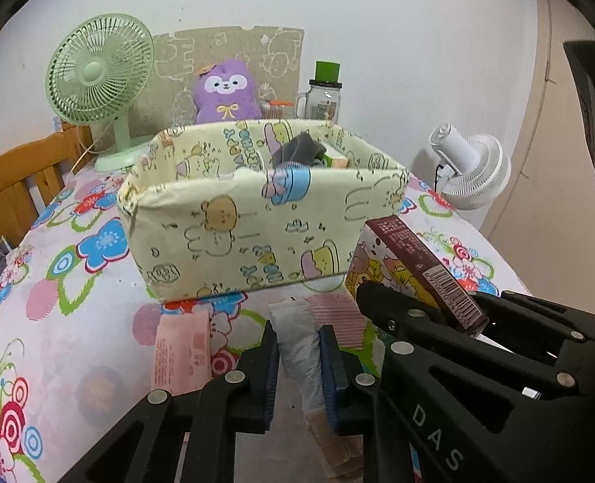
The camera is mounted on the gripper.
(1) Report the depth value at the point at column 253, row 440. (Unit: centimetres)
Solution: 10.9cm
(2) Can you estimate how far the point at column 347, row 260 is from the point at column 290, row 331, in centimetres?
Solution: 11.2cm
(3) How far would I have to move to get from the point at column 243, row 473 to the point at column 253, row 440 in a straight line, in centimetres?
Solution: 2.3cm
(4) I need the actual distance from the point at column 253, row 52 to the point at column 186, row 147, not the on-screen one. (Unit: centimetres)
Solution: 44.3cm
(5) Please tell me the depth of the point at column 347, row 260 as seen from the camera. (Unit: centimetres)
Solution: 20.4cm
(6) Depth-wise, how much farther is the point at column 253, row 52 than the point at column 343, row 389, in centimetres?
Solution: 42.3cm
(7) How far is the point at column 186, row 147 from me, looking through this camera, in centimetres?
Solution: 23.9cm
